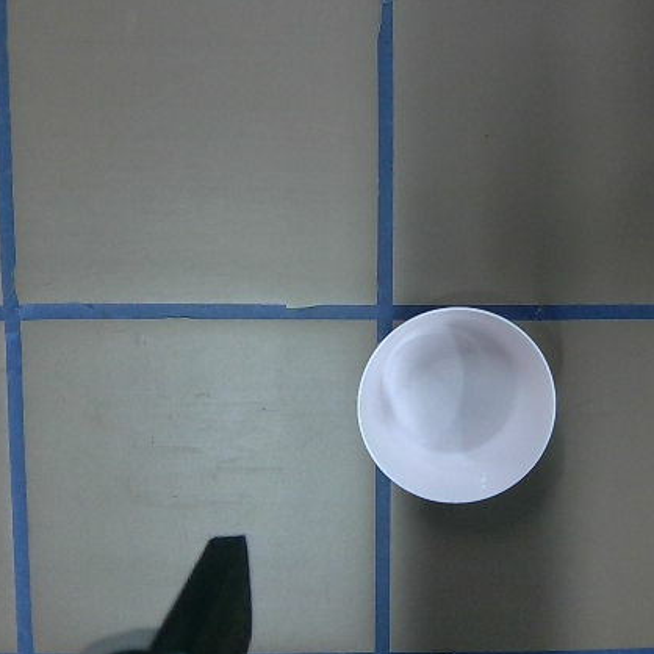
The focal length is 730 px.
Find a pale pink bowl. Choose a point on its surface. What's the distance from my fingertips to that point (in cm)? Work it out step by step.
Where the fingertips would meet: pixel (465, 547), depth ~ 16.0 cm
Pale pink bowl: pixel (454, 404), depth ~ 47.5 cm
Ahead = object depth - fingertip depth = 47.5 - 16.0 = 31.5 cm
Right of the fingertips ~ 1.7 cm
Down from the fingertips ~ 1.9 cm
Straight-line distance = sqrt(ahead**2 + right**2 + down**2) = sqrt(31.5**2 + 1.7**2 + 1.9**2) = 31.6 cm
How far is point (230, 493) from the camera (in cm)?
48.0
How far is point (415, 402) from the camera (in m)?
0.47
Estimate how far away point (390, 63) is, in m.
0.46
